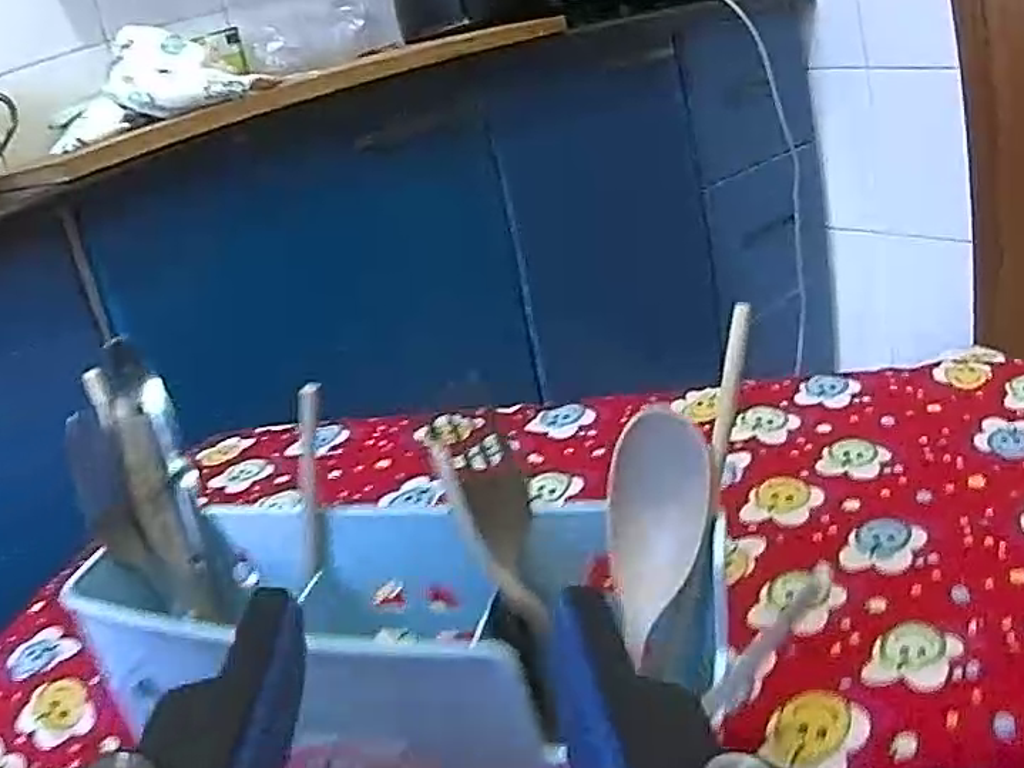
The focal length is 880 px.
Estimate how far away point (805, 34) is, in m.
1.326
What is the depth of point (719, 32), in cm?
116.5
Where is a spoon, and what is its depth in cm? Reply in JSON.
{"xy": [660, 472], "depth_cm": 22.4}
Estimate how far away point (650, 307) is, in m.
1.171
